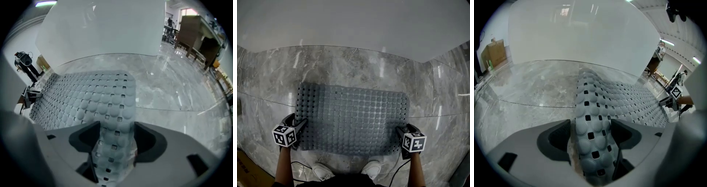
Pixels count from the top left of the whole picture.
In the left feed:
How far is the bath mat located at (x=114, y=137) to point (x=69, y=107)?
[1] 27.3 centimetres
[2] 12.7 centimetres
[2]
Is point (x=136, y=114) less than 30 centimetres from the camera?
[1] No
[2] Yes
[2]
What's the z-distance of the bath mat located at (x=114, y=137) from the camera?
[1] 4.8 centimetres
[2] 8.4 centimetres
[2]
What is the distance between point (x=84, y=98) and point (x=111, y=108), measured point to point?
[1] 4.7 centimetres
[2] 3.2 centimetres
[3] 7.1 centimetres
[3]
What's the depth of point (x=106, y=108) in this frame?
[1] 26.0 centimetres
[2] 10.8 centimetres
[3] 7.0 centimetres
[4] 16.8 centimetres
[2]
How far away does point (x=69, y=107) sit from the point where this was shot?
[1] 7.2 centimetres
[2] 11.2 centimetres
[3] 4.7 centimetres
[2]
